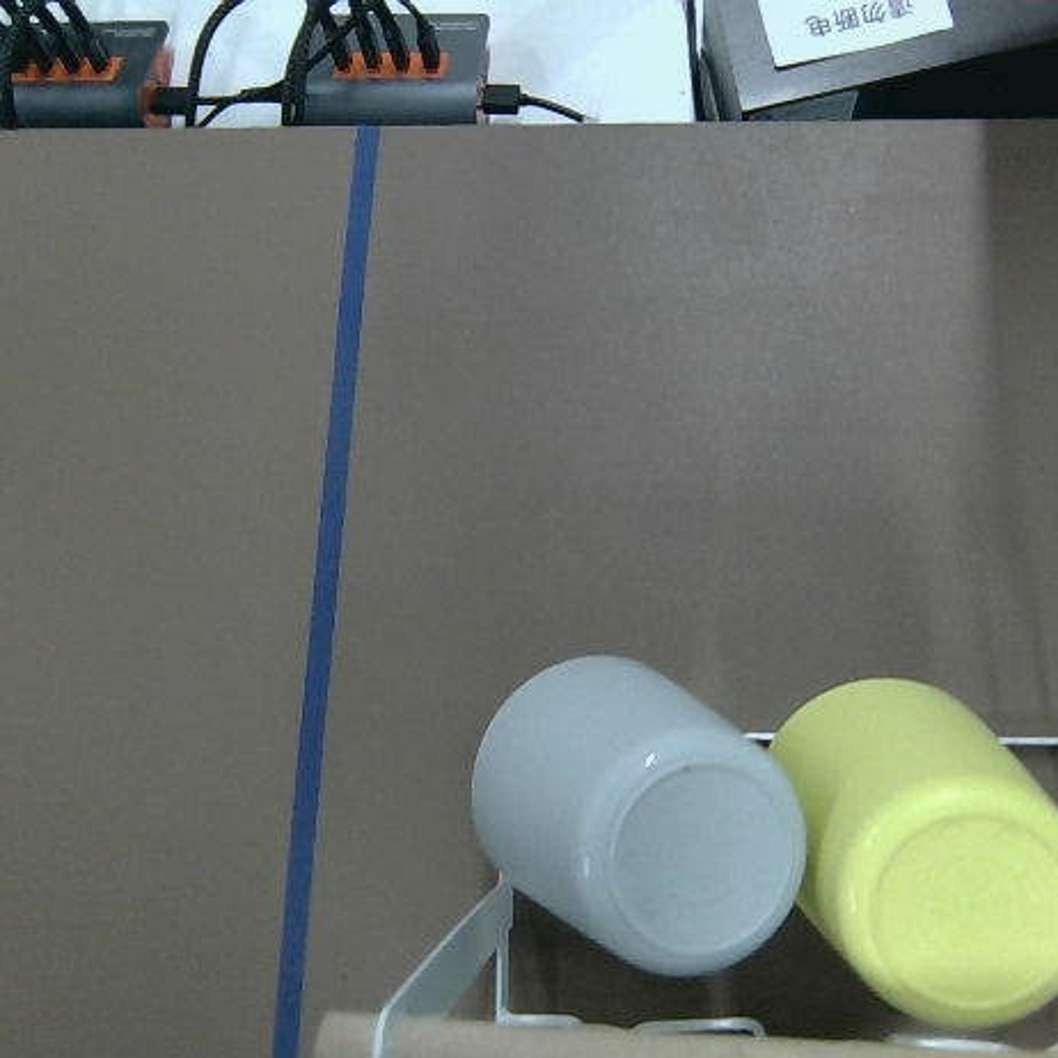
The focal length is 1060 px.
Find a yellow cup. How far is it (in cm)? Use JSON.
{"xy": [949, 880], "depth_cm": 23.1}
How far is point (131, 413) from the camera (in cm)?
43.6
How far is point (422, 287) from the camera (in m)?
0.43
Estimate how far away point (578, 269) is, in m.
0.43
